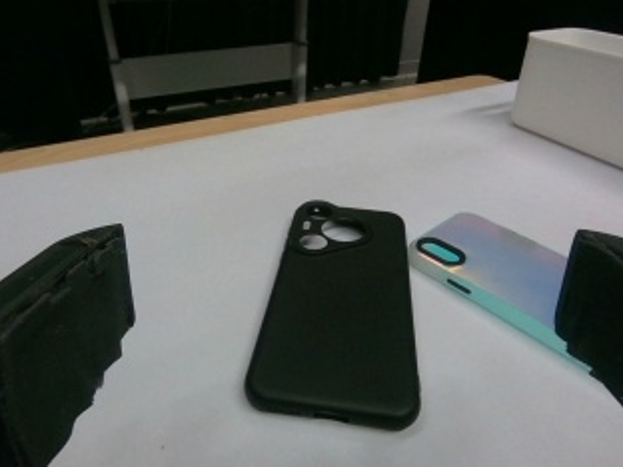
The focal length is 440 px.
How wide does the hand have to open to take the black phone case at x=334, y=366, in inches? No need to be exact.
=> 3 inches.
how far is it the black phone case at x=334, y=366 to the iridescent case at x=498, y=268
I need it in inches. No need to be exact.
=> 5 inches.
Give me the depth of the iridescent case at x=498, y=268. I need it in inches. No need to be exact.
=> 11 inches.
